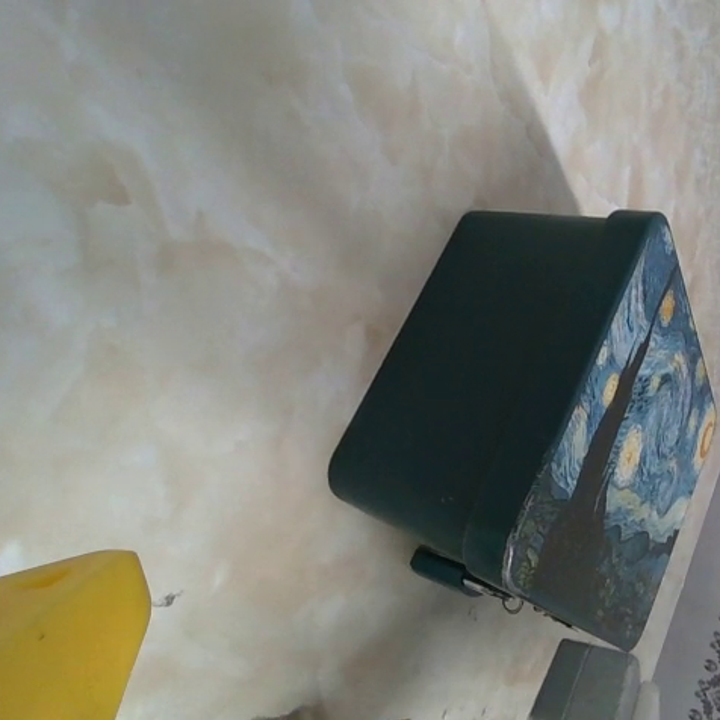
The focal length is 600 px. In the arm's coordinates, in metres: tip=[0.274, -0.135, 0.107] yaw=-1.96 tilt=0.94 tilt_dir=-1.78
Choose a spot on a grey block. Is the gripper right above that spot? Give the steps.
Grey block: at (592, 684)
Going straight down, the gripper lands at: (140, 435)
Gap right in the image ≈ 0.065 m
Gap up in the image ≈ -0.072 m
Image right, in the arm's axes = (cos(yaw), sin(yaw)) = (cos(-1.96), sin(-1.96)) = (-0.379, -0.925)
Image up, in the arm's axes = (-sin(yaw), cos(yaw)) = (0.925, -0.379)
Move = gap right · image right + gap up · image up = 0.065 · (-0.379, -0.925) + (-0.072) · (0.925, -0.379) = (-0.091, -0.033) m
Goal = tip + move = (0.274, -0.135) + (-0.091, -0.033) = (0.183, -0.168) m
Distance to move = √((-0.091)² + (-0.033)²) = 0.097 m
Lined up (within 0.02 m)? 0.097 ≥ 0.02, so no
